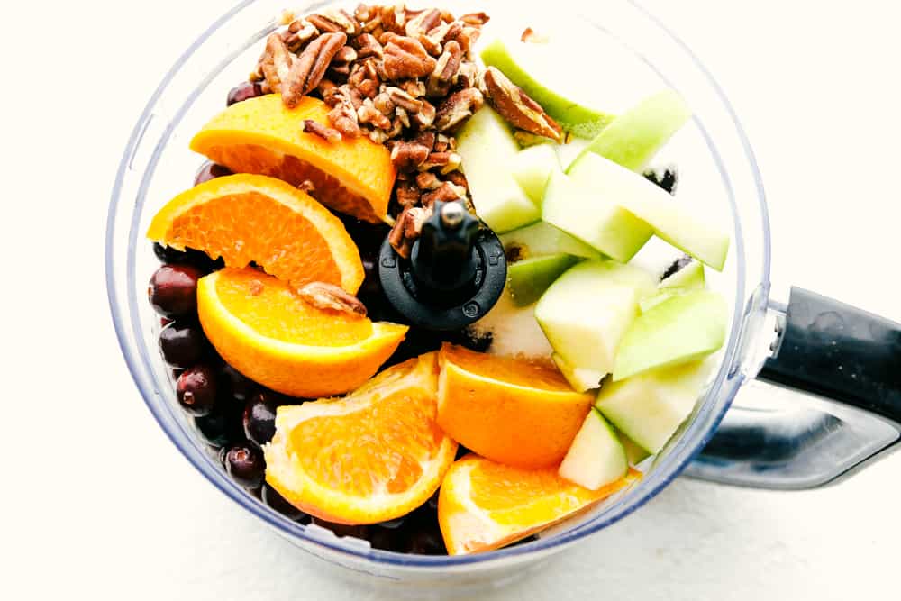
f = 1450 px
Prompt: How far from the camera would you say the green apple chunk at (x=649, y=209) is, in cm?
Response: Around 45.5 centimeters

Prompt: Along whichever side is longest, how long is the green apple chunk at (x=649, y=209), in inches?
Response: Around 2.2 inches

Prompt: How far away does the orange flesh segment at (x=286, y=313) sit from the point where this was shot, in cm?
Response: Around 45.4 centimeters

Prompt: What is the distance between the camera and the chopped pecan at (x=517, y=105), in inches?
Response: Around 18.8 inches

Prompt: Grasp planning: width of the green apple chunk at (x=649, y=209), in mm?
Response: Around 26 millimeters

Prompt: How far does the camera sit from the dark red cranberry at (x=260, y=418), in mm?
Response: Around 455 millimeters

